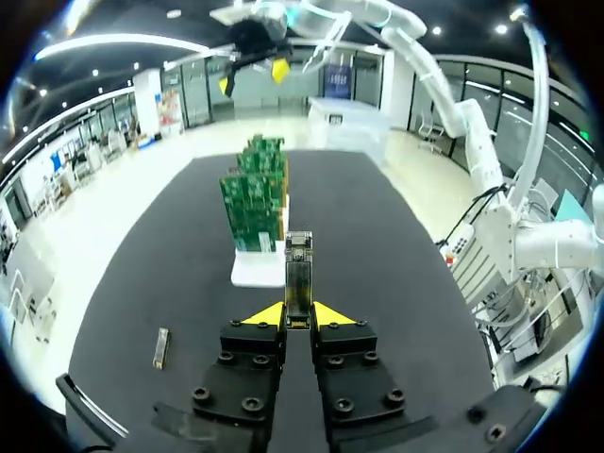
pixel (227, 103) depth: 4.47 m.
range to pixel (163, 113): 3.93 m.
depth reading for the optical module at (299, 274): 0.11 m.
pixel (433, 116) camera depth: 3.68 m.
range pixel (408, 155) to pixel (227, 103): 4.81 m.
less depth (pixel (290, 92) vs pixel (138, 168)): Pixel (138, 168).
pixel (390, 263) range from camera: 0.31 m.
